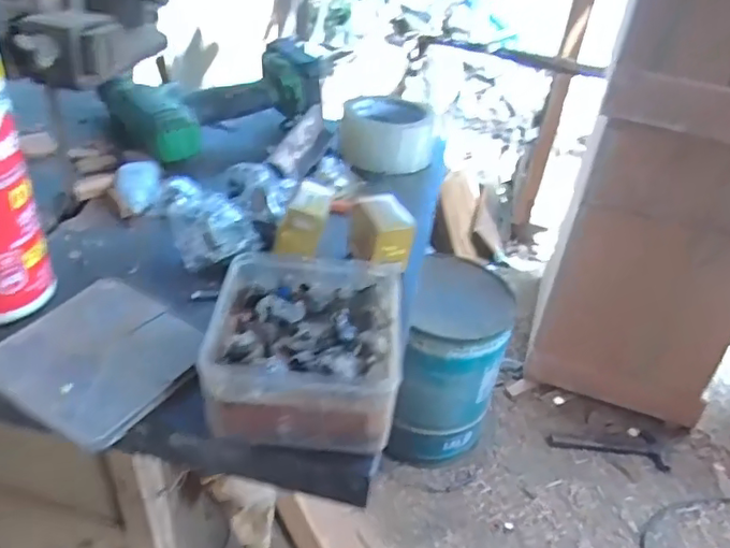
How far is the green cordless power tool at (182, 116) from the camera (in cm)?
65.9
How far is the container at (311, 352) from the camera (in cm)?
38.1
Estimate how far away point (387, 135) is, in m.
0.640
